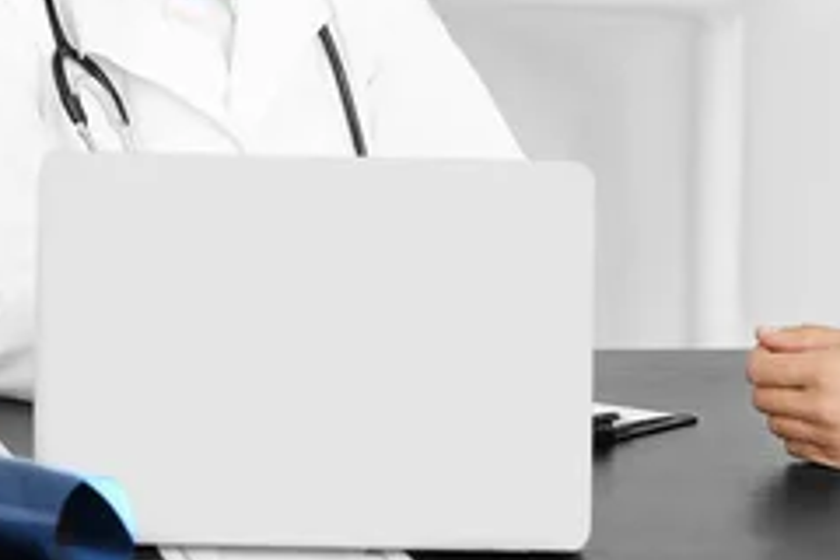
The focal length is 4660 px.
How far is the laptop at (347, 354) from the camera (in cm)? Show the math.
Endpoints: (34, 354), (594, 354)
Real size ≈ 27.8 cm
Apparent size = 594 − 34 = 560 px
Depth = focal length × real size ÷ apparent size = 4660 × 27.8 ÷ 560 = 231.3 cm
